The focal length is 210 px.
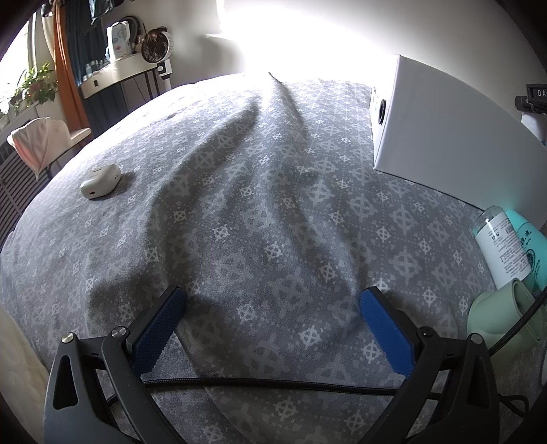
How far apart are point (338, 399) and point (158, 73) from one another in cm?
146.1

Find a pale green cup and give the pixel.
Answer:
[503, 314]

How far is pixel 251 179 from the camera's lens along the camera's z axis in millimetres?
155

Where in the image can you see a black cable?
(274,379)

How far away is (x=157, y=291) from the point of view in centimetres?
10.2

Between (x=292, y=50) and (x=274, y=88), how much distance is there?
0.815 metres

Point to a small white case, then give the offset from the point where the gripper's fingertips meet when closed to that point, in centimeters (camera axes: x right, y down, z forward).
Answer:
(101, 176), offset (-15.8, -8.3, 1.7)

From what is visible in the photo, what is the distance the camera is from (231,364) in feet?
0.271

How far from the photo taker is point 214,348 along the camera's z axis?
0.087 metres

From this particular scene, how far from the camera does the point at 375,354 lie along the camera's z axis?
0.080 meters

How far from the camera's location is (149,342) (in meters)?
0.062

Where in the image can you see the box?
(444, 137)

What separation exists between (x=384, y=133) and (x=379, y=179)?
0.126 ft

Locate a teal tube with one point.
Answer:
(530, 246)

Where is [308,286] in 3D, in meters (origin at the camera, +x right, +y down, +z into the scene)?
(0.019, 0.030, 0.103)

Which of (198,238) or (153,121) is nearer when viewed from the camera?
(198,238)

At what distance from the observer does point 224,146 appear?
0.613 feet

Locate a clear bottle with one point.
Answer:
[501,249]

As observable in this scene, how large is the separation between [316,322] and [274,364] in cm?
2.8

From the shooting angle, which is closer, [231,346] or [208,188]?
[231,346]

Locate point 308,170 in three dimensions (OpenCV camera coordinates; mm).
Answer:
(30, -45, 161)

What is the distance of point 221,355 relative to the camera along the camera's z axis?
85mm

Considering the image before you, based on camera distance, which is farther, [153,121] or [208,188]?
[153,121]
